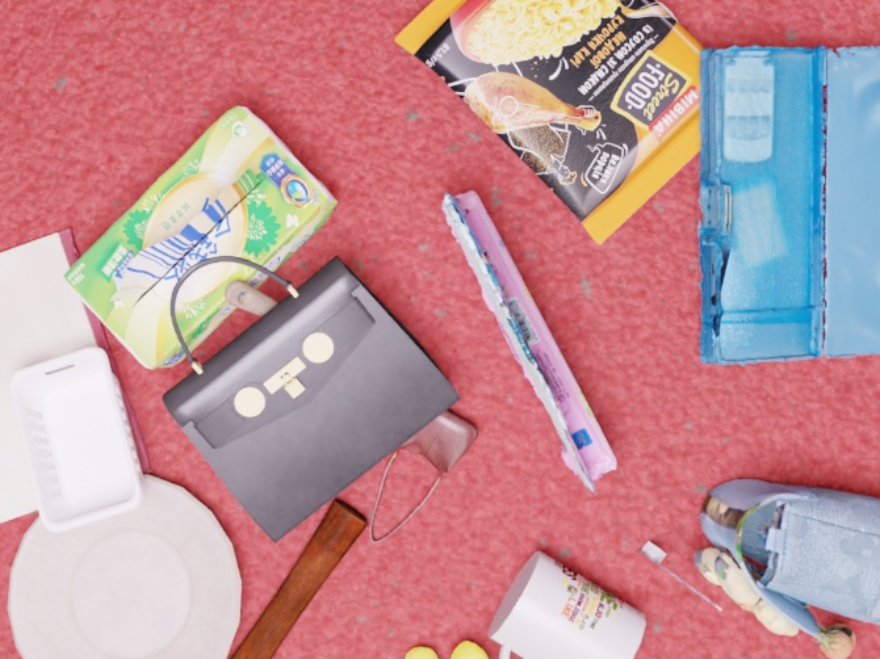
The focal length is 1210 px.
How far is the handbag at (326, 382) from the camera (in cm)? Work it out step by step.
Edge pixels: (217, 476), (404, 327)
Real size across the line of sight ≈ 17.5 cm
Size in pixels = √((404 - 217)² + (476 - 327)²) = 239 px
Distance from the camera = focal length · real size / size in pixels = 1210 · 17.5 / 239 = 88.6 cm
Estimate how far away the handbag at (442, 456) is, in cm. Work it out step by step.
Edge pixels: (465, 418), (370, 540)
Real size across the line of sight ≈ 12.0 cm
Size in pixels = √((465 - 370)² + (540 - 418)²) = 155 px
Distance from the camera = focal length · real size / size in pixels = 1210 · 12.0 / 155 = 93.7 cm
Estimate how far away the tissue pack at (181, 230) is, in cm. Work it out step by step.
Edge pixels: (109, 331), (293, 152)
Real size across the line of sight ≈ 19.1 cm
Size in pixels = √((293 - 109)² + (331 - 152)²) = 257 px
Distance from the camera = focal length · real size / size in pixels = 1210 · 19.1 / 257 = 89.9 cm
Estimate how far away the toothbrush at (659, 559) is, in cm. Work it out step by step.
Edge pixels: (643, 544), (722, 610)
Real size across the line of sight ≈ 7.1 cm
Size in pixels = √((722 - 643)² + (610 - 544)²) = 103 px
Distance from the camera = focal length · real size / size in pixels = 1210 · 7.1 / 103 = 83.4 cm
